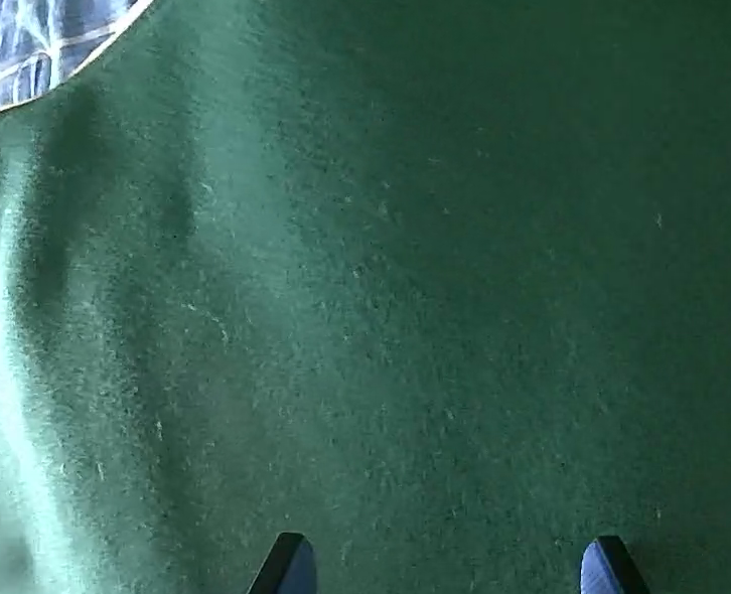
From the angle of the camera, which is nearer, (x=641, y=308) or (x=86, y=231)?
(x=641, y=308)

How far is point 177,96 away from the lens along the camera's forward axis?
0.186 meters

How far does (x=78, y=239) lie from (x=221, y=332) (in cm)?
6.9

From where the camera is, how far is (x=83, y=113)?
20.3cm

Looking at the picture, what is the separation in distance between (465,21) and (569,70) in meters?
0.030

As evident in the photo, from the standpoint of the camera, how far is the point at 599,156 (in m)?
0.139

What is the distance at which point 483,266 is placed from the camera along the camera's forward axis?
147mm

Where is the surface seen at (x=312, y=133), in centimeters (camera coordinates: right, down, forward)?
(-1.5, -4.4, 16.3)

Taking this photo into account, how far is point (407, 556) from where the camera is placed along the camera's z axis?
152mm

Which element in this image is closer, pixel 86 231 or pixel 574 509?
pixel 574 509

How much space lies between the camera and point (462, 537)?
0.147 m

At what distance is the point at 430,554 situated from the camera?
0.149 m

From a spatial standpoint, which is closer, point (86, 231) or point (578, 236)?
point (578, 236)

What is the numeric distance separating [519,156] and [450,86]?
2.6cm

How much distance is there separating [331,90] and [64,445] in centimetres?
14.4

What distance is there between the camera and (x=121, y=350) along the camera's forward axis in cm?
18.6

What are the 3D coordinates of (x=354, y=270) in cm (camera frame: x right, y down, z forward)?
(-0.3, -0.7, 15.8)

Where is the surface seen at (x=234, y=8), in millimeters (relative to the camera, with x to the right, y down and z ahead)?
(-42, -89, 174)

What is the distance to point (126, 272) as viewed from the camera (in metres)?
0.189

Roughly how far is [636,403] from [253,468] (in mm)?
105
